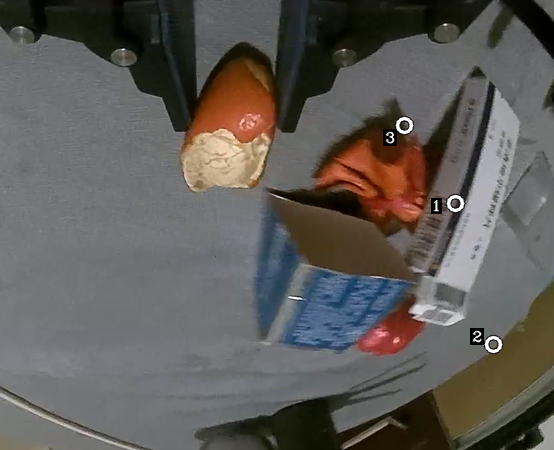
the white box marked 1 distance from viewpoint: 143 mm
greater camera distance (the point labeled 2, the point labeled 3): the point labeled 2
